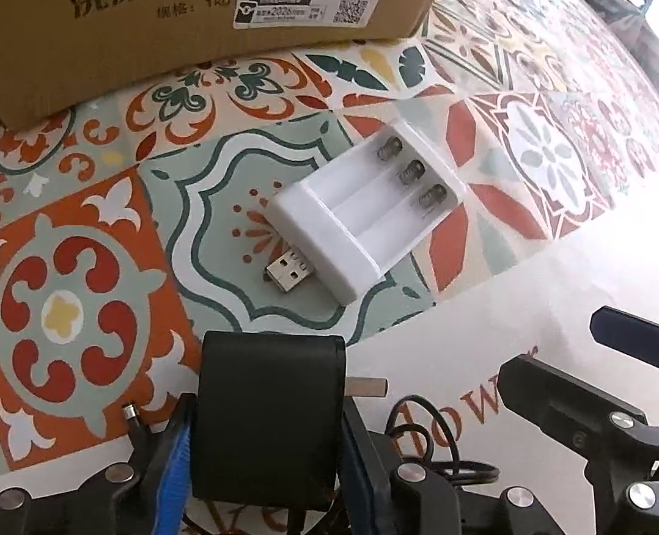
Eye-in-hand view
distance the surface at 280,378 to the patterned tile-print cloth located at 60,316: 8.8 cm
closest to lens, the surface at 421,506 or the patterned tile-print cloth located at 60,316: the surface at 421,506
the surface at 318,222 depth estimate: 13.1 cm
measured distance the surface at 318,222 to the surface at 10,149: 15.2 cm
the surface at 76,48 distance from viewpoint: 10.8 cm
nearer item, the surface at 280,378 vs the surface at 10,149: the surface at 280,378
